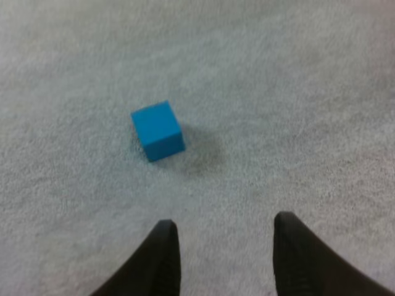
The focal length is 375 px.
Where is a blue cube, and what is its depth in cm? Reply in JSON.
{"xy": [158, 130], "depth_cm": 33.3}
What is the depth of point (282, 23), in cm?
43.1
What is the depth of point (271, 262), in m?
0.312
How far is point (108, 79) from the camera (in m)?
0.411
